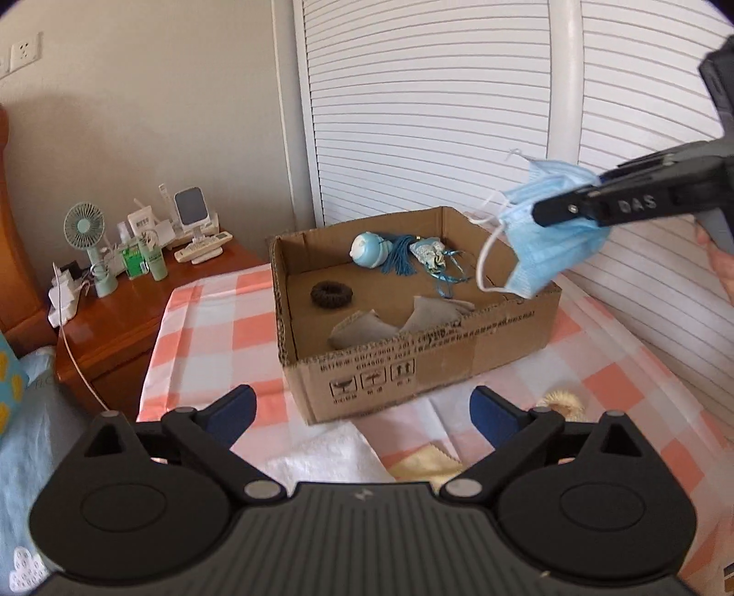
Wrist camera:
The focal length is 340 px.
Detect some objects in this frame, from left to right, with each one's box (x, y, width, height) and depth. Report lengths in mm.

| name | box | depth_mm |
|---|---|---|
| green desk fan | [64, 202, 54, 96] | 511 |
| green bottle | [139, 230, 28, 51] | 573 |
| white power strip | [174, 232, 59, 31] | 649 |
| white cloth | [259, 422, 135, 72] | 231 |
| brown cardboard box | [271, 207, 290, 217] | 241 |
| dark brown hair tie | [311, 281, 42, 28] | 379 |
| light blue round jar | [350, 232, 42, 37] | 418 |
| blue tassel | [380, 234, 37, 42] | 444 |
| beige cloth | [388, 444, 76, 47] | 230 |
| beige scrunchie | [537, 390, 50, 32] | 248 |

